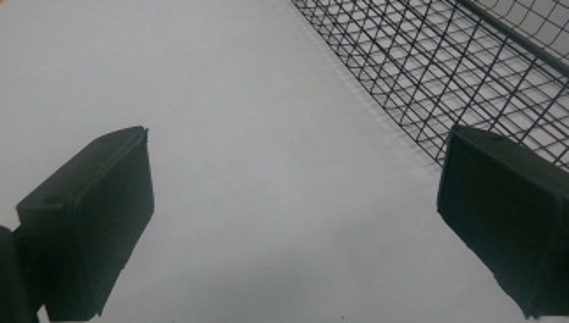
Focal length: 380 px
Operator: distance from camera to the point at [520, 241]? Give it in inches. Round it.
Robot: About 3 in
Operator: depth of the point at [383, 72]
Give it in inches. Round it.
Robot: About 10 in
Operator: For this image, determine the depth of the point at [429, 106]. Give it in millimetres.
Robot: About 223 mm
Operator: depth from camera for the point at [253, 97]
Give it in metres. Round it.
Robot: About 0.22 m
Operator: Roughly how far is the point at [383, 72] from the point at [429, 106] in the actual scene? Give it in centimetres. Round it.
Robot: About 4 cm
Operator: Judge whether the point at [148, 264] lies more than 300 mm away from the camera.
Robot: No
